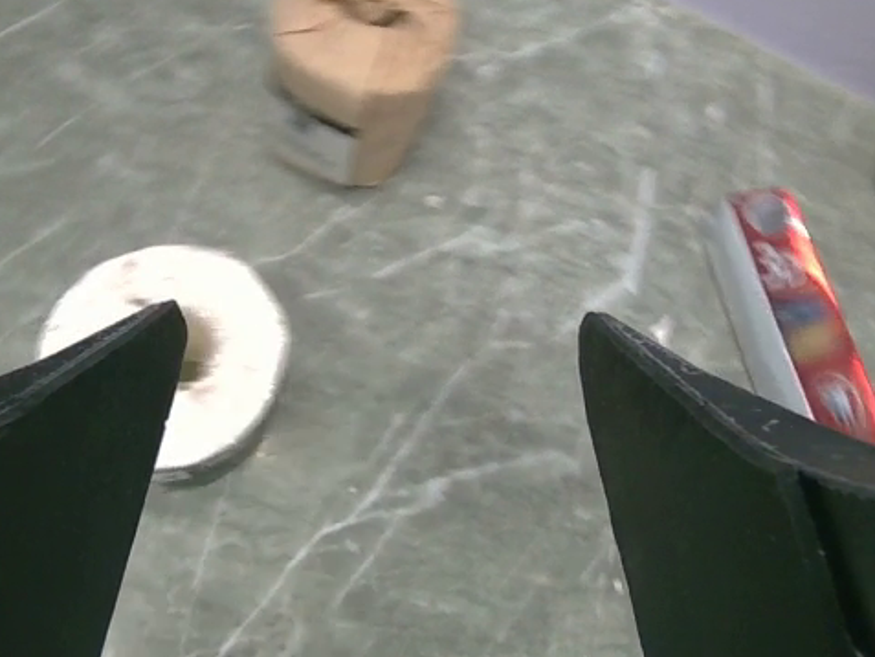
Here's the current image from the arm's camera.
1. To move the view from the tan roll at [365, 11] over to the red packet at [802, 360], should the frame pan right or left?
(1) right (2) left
1
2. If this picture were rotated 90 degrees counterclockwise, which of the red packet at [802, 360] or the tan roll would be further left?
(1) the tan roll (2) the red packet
1
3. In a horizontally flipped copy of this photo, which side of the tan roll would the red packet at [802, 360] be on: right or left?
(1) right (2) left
2
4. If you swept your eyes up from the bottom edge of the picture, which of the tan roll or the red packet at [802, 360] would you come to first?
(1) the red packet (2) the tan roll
1
